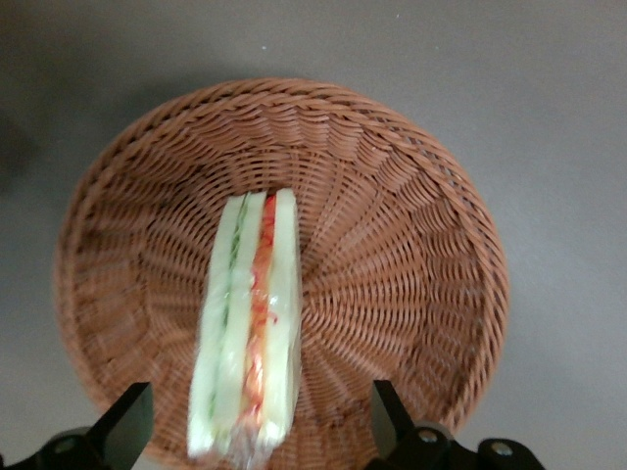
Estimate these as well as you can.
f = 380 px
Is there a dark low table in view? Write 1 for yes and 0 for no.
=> 0
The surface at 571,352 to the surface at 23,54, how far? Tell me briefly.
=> Around 46.1 cm.
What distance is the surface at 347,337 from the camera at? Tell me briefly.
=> Roughly 28.5 cm from the viewpoint.
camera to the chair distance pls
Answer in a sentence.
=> I can't find the chair in this picture.
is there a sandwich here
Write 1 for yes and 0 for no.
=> 1
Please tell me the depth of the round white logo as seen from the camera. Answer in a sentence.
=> I don't see the round white logo anywhere in the frame.
